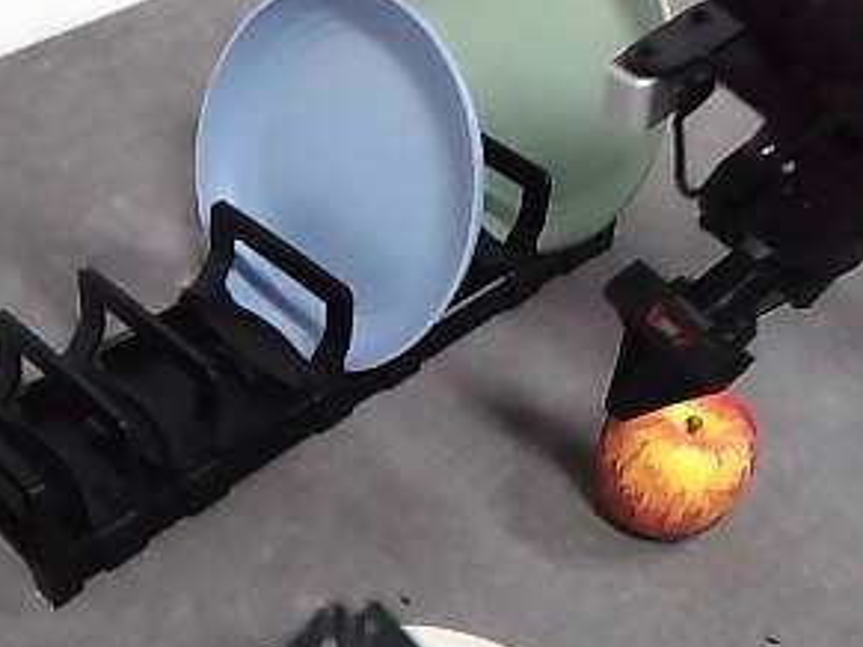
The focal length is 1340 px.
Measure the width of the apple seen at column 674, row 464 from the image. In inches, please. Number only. 2.9
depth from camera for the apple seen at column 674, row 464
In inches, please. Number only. 24.0
